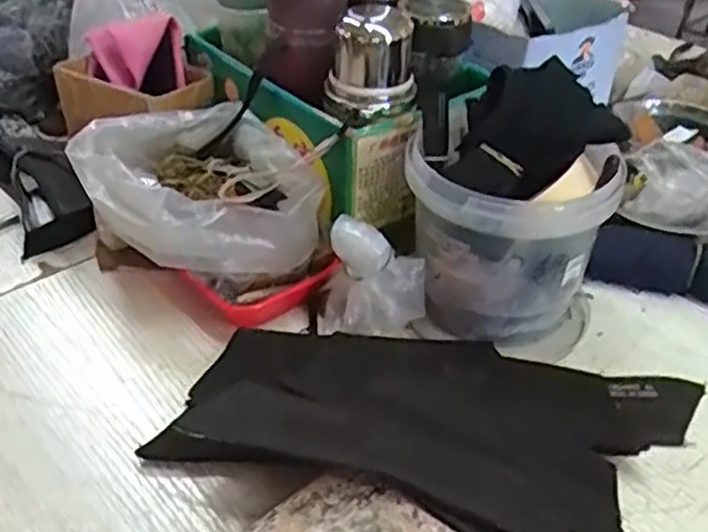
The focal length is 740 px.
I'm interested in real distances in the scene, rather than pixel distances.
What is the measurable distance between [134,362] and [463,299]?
10.34 inches

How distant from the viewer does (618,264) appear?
0.643m

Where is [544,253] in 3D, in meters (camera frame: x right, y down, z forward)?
(0.136, -0.009, 0.524)

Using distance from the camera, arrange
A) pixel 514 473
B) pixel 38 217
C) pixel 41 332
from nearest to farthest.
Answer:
pixel 514 473 < pixel 41 332 < pixel 38 217

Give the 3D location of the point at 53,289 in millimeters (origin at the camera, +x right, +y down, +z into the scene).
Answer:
(-261, 21, 641)

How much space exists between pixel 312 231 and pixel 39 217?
0.276 metres

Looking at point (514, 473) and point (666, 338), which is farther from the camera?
point (666, 338)

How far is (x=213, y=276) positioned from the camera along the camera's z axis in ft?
1.944

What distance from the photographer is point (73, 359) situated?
1.891 feet

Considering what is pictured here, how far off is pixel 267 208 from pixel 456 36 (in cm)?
21.6

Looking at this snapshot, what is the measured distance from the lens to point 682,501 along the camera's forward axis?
0.478 meters

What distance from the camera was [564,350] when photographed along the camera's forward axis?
0.590m

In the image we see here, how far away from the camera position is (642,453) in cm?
50.1

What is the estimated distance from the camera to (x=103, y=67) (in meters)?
0.714

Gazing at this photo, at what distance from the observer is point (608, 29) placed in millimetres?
684

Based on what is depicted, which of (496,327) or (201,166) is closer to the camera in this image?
(496,327)

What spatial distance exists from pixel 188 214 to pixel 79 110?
0.218 m

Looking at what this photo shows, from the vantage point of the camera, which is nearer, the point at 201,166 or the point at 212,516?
the point at 212,516

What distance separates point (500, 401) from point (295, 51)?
332 millimetres

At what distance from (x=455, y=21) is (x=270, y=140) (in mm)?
182

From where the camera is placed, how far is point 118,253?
67.7 centimetres

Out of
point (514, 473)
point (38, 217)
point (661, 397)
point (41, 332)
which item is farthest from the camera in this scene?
point (38, 217)

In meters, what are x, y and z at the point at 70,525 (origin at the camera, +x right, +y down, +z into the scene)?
(-0.177, 0.162, 0.459)
